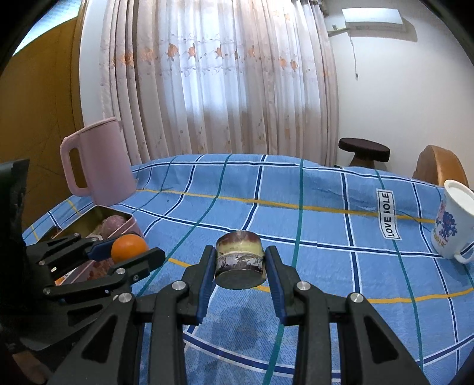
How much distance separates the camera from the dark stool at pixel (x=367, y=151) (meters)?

1.427 m

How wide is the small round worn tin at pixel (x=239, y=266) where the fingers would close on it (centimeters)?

2.9 cm

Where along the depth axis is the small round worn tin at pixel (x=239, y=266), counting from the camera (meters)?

0.102 m

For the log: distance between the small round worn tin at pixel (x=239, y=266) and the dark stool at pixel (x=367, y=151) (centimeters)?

192.8 cm

